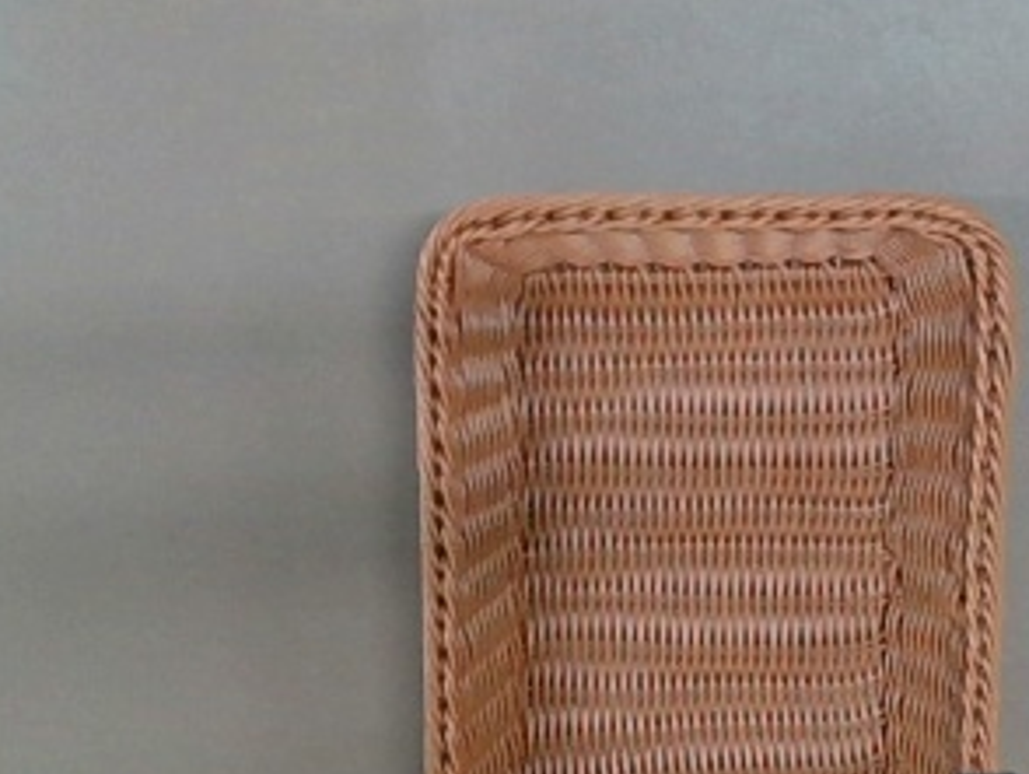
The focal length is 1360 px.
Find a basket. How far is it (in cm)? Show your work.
Location: (719, 418)
Edge pixels: (428, 583), (995, 583)
Size in pixels = 995 - 428 = 567 px
Actual size ≈ 23.6 cm
Distance from the camera = focal length · actual size / size in pixels = 1360 · 23.6 / 567 = 56.6 cm
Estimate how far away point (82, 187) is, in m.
0.594
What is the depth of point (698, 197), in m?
0.554
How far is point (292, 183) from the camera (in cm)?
59.2
